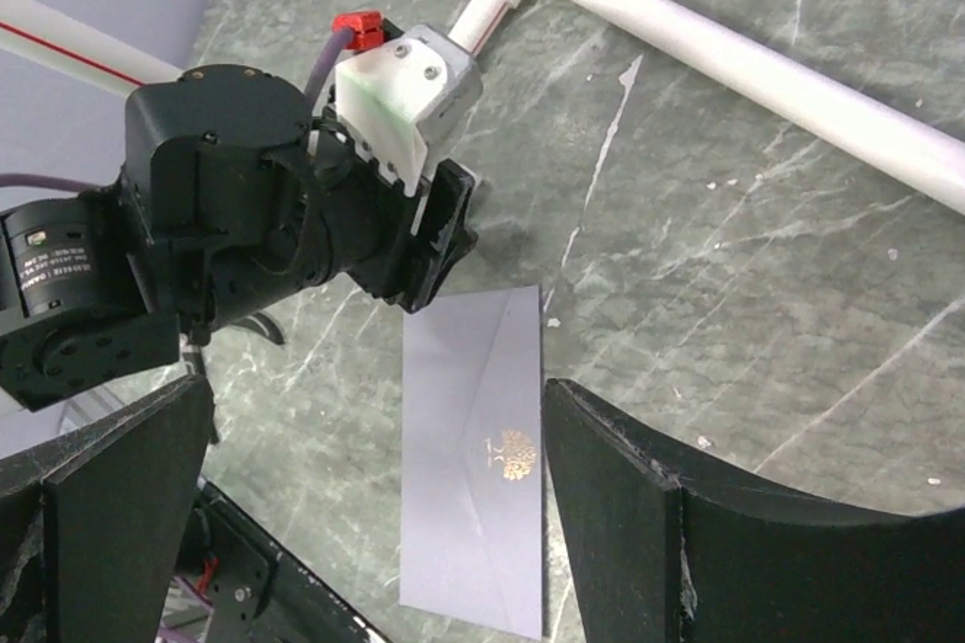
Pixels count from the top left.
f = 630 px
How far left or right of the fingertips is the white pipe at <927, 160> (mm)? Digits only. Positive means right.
244
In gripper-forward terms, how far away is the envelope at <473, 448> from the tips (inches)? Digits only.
4.9
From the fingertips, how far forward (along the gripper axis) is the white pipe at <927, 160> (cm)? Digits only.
15.4
